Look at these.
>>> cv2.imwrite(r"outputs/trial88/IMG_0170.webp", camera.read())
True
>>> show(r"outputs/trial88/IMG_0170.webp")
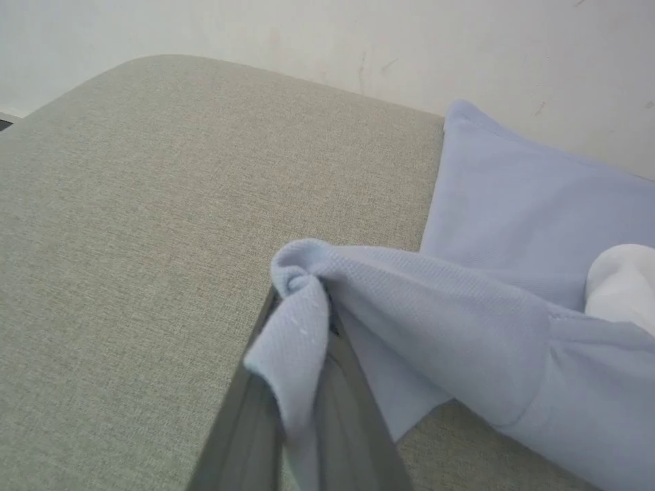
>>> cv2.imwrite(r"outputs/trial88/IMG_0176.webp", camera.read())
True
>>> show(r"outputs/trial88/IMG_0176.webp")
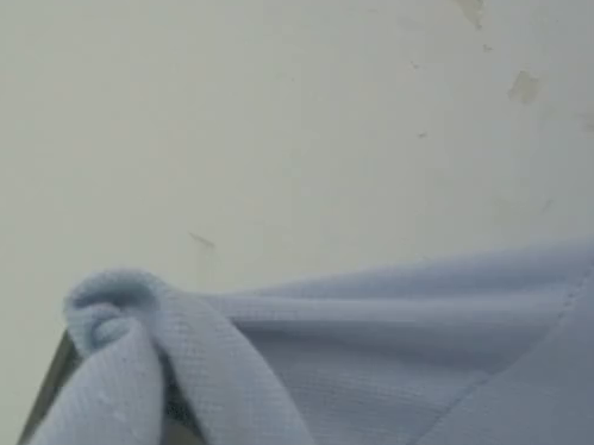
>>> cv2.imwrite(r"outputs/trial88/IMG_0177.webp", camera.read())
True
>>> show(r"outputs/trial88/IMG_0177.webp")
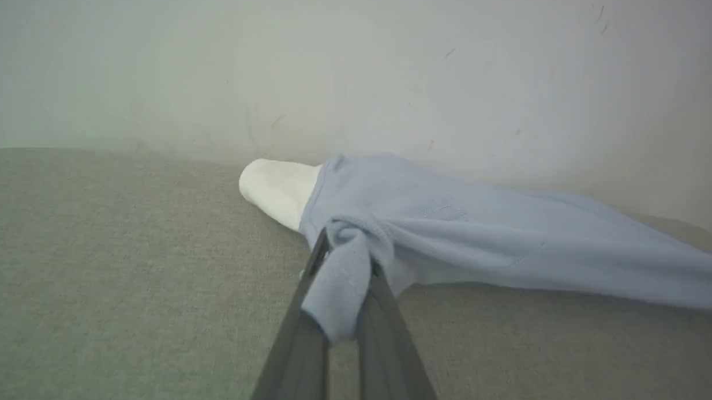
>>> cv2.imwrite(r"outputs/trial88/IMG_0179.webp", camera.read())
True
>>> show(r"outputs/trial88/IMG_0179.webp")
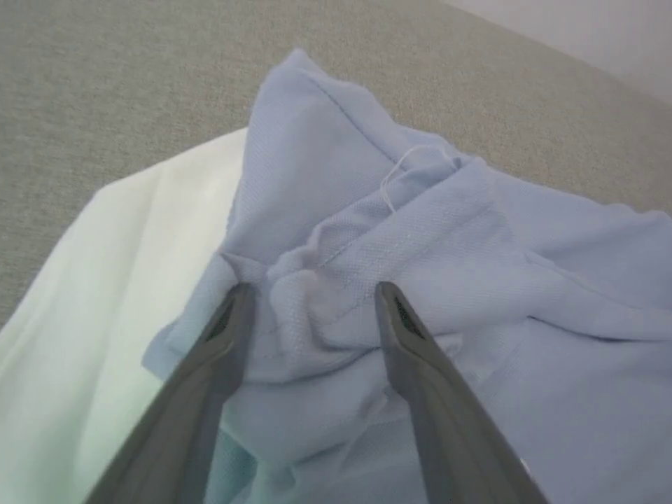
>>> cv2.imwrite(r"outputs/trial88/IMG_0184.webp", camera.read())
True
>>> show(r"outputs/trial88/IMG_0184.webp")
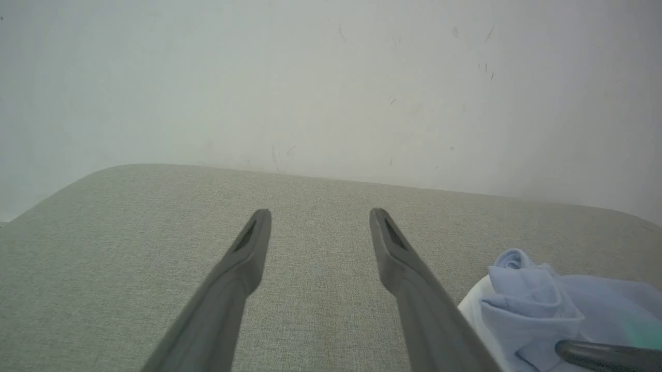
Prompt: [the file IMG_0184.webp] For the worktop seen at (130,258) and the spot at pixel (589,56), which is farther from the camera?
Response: The spot at pixel (589,56).

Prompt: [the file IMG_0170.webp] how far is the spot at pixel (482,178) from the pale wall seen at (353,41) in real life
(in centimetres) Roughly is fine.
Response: 34 cm.

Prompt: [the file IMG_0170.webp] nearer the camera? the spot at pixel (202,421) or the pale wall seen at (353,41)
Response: The spot at pixel (202,421).

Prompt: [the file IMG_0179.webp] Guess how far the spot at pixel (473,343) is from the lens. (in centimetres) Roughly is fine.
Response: 13 cm.

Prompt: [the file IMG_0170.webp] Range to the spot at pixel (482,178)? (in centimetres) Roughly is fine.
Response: 28 cm.

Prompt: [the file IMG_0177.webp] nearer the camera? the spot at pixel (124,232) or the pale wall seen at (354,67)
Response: The spot at pixel (124,232).

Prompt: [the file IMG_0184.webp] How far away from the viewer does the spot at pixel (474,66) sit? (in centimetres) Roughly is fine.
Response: 47 cm.

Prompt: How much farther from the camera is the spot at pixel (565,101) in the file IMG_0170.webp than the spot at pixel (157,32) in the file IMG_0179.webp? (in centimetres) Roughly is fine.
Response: 30 cm.

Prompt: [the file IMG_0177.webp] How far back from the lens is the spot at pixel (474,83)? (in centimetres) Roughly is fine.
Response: 36 cm.

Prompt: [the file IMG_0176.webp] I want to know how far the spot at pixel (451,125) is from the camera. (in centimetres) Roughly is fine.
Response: 38 cm.

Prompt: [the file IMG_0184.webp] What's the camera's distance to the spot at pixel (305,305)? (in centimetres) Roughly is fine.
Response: 21 cm.

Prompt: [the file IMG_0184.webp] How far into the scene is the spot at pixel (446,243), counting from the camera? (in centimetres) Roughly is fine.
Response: 30 cm.

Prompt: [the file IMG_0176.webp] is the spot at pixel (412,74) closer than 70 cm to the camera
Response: Yes.

